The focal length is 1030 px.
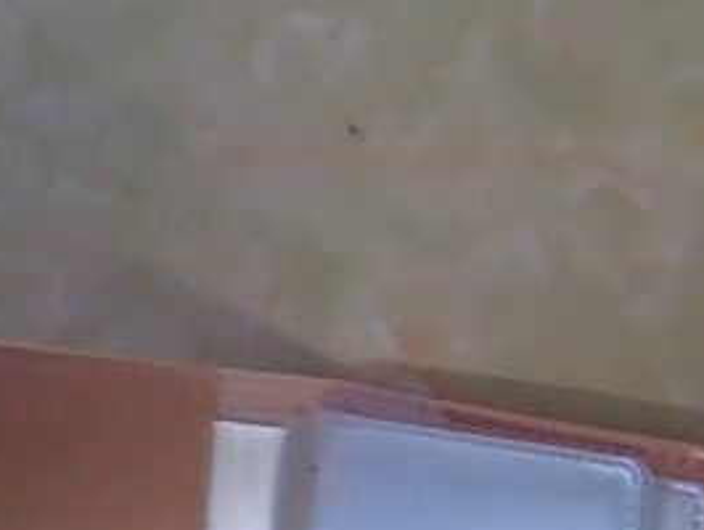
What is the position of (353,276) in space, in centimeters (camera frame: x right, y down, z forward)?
(0.1, 0.2, 17.9)

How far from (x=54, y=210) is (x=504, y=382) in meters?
0.110

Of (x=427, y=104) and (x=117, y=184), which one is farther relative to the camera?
(x=117, y=184)

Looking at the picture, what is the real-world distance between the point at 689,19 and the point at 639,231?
0.101ft

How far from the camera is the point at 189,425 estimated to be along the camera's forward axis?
0.186 m

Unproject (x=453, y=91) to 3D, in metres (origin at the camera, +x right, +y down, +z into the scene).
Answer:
(0.017, -0.028, 0.169)

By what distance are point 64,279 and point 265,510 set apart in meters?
0.072

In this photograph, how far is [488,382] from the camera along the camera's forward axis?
0.162 meters

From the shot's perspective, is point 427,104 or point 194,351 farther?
point 194,351

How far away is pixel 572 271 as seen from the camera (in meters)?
0.155

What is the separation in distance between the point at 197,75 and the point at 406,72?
47mm

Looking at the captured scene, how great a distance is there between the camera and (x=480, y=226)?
0.541 ft

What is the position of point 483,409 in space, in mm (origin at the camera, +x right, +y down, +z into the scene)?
(21, 23, 162)

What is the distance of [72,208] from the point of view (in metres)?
0.221

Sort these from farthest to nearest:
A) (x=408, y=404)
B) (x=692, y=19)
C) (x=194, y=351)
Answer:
(x=194, y=351)
(x=408, y=404)
(x=692, y=19)

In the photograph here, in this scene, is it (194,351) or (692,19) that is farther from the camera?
(194,351)

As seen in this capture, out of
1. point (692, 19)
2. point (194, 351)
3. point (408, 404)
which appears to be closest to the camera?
point (692, 19)

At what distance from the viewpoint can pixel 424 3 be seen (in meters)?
0.174

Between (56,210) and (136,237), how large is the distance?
0.024m

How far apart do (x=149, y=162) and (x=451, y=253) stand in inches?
2.77

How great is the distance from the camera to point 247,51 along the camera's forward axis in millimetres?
196

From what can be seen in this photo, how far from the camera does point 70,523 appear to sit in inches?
7.15

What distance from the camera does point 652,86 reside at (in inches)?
5.89
